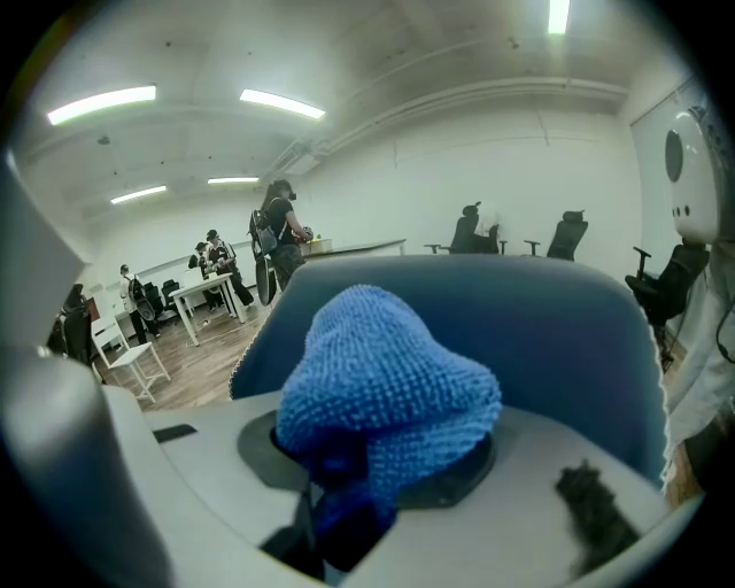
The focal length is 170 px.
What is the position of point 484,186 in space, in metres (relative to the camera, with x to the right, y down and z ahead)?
(1.706, -1.641, 2.057)

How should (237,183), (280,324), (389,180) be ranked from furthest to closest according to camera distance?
1. (237,183)
2. (389,180)
3. (280,324)

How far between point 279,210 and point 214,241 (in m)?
2.297

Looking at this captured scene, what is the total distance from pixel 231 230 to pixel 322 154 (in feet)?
11.181

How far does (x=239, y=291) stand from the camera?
2.841m

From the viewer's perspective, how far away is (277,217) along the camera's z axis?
123.5 centimetres

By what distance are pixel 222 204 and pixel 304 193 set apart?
247.8 cm

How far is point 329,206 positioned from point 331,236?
0.762m

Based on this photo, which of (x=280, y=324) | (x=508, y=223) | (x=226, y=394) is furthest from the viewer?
(x=508, y=223)

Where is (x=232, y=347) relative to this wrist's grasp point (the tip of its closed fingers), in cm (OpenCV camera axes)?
(-158.9, 54.4, 154.8)

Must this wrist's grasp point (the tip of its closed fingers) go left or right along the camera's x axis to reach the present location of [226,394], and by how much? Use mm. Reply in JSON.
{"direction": "left", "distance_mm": 1065}

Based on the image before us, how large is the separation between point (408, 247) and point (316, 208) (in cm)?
283.5

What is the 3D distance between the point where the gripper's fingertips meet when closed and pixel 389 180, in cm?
359.4

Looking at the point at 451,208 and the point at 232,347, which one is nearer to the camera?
the point at 232,347

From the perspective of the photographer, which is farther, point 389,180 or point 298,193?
point 298,193

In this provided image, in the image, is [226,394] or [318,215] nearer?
[226,394]

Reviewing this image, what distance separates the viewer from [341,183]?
139.40 inches

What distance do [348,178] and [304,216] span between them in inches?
76.27

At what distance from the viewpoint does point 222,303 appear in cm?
350.2

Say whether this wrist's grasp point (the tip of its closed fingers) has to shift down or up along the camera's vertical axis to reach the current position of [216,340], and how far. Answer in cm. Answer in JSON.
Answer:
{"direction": "down", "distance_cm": 55.0}

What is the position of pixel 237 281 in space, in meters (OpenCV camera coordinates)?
(-2.482, -0.264, 2.762)

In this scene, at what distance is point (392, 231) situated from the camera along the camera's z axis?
3.267m

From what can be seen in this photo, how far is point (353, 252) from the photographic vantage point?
1.568 metres

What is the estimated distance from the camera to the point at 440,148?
2190 mm

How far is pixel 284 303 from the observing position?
17.1 centimetres

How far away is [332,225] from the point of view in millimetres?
4139

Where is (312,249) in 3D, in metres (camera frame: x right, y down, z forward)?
(-0.695, -0.564, 2.009)
